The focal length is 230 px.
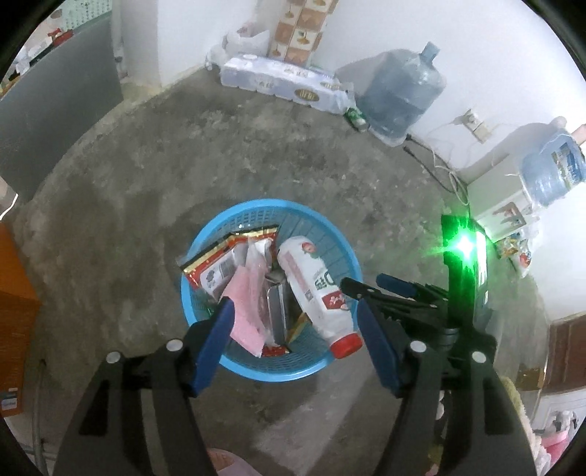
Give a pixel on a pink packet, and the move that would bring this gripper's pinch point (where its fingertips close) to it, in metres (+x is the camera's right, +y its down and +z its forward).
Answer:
(245, 305), offset (-0.064, 0.047, 0.169)

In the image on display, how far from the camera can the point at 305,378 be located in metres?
0.468

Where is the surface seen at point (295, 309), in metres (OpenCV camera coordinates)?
(0.004, 0.096, 0.336)

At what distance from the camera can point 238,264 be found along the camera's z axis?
30.6 centimetres

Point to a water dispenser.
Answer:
(513, 198)

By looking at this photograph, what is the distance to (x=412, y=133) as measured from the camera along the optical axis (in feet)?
2.999

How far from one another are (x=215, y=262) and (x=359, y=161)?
0.635 metres

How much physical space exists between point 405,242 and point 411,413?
706mm

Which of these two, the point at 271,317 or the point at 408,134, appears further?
the point at 408,134

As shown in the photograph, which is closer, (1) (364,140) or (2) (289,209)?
(2) (289,209)

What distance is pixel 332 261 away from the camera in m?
0.364

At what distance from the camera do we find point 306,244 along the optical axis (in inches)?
13.32

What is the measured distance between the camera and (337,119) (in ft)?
2.575

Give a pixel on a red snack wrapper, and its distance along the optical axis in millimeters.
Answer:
(214, 266), 292 millimeters

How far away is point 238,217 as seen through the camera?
32.0cm

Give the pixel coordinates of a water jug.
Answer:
(403, 95)

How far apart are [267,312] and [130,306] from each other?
34.7cm

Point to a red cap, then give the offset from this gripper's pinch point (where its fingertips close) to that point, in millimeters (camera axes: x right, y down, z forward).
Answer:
[347, 346], offset (68, 89, 128)

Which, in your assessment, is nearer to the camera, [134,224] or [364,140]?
[134,224]

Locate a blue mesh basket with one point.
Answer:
[327, 357]

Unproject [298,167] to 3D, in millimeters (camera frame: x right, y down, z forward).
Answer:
(17, -236, 644)

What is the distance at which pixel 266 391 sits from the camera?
0.435 m

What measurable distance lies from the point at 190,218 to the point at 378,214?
539 mm
